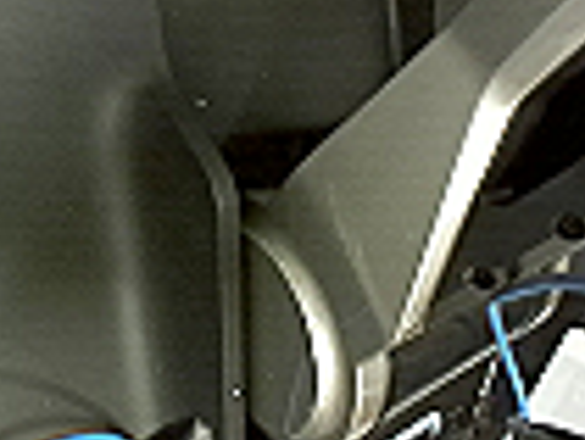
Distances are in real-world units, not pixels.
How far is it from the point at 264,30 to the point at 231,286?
0.151 meters

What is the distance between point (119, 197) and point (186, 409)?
0.106 m

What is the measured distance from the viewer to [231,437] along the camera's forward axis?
232 mm

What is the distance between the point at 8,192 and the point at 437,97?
0.522 ft

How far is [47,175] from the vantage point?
0.191 meters

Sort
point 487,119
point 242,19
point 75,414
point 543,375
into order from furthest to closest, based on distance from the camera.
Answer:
point 543,375 > point 242,19 > point 75,414 > point 487,119

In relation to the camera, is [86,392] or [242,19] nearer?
[86,392]

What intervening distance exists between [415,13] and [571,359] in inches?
30.87

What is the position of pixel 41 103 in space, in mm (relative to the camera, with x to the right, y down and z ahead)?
(-95, -44, 186)

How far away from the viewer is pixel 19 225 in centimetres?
18.7

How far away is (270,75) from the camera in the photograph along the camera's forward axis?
286mm

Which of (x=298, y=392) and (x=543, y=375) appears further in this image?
(x=543, y=375)

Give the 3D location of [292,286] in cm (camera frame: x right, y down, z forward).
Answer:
(0.0, 2.6, 19.4)

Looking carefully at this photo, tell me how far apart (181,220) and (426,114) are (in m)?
0.102

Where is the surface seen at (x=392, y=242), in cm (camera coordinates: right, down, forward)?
(3.6, 0.8, 18.0)

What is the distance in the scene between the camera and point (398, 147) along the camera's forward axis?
180 millimetres

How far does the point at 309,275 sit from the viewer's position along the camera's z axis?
0.642 feet

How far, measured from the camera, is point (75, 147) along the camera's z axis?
19.6cm

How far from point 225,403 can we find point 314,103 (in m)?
0.182

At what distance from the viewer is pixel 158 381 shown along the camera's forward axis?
0.752 feet

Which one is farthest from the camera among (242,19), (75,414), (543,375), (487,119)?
(543,375)

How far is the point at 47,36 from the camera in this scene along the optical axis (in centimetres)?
18.5
